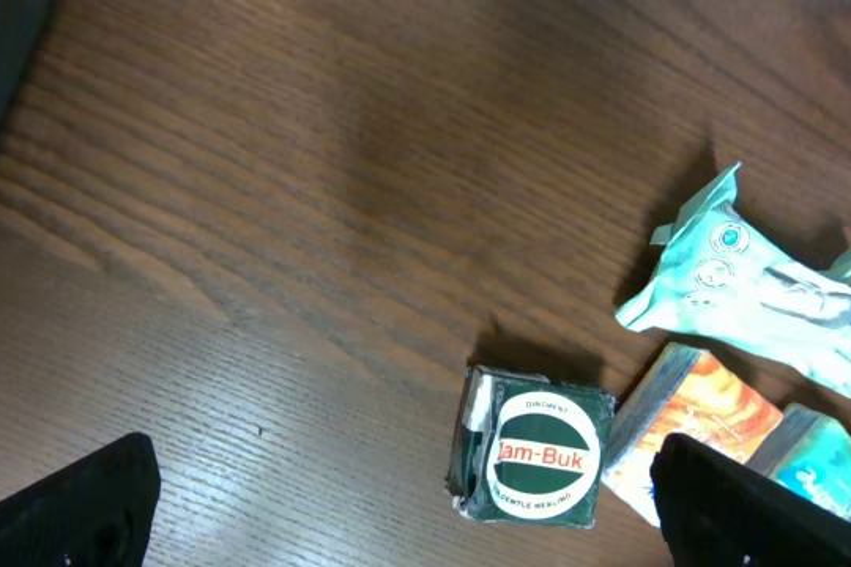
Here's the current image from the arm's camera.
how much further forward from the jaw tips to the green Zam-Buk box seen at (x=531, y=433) Around 9.6 centimeters to go.
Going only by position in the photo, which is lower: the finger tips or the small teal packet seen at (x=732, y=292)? The finger tips are lower in the photo.
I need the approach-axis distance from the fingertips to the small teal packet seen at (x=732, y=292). About 11.9 centimeters along the axis.
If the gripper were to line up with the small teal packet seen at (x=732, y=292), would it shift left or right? Hmm, right.
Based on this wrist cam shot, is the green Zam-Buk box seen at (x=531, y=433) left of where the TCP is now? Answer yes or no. No
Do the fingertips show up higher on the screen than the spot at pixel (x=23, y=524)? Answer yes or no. Yes.
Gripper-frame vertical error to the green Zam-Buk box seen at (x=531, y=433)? Shift 8.0 centimeters down.
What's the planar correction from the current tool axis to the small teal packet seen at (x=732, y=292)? Go 13.9 centimeters right and 2.4 centimeters down.
